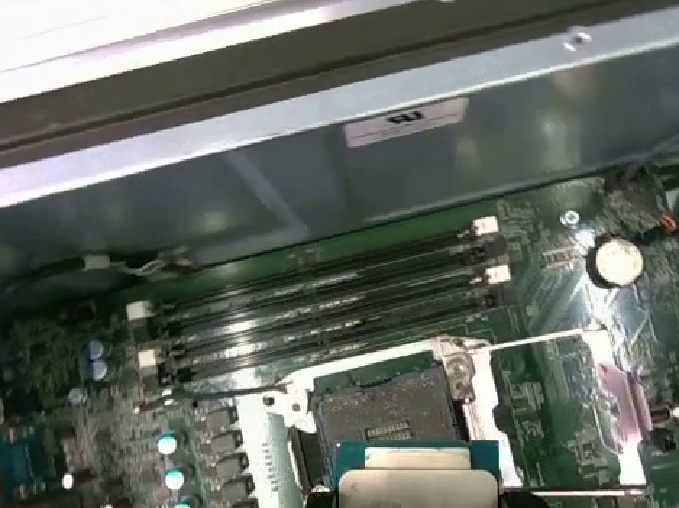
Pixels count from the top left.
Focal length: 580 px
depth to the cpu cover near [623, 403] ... 7.5 inches
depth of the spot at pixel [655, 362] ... 9.2 inches
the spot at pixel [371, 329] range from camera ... 9.7 inches
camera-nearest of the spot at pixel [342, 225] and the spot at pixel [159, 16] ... The spot at pixel [342, 225]
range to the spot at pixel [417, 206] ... 9.6 inches
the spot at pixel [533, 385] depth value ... 9.4 inches
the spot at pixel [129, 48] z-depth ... 11.7 inches
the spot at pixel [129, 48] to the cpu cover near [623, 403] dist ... 10.8 inches
